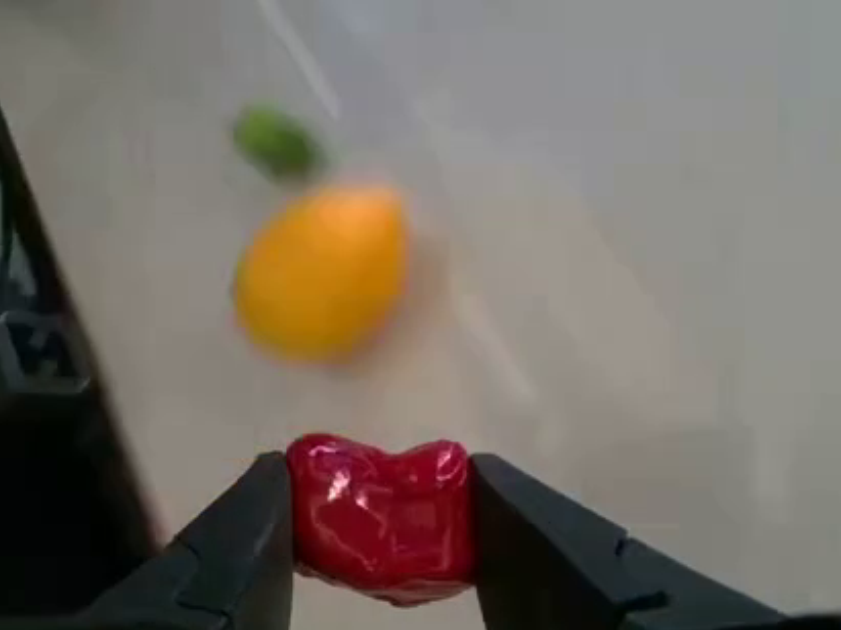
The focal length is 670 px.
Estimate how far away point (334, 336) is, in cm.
25.6
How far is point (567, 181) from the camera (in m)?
0.26
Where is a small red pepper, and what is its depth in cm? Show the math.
Position in the image: (381, 504)
Opposite edges: (380, 451), (380, 598)
Size in the image = 598 - 451 = 147 px
Actual size: about 2.2 cm
Distance = focal length * actual size / size in the image = 670 * 2.2 / 147 = 10.0 cm
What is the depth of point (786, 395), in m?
0.21
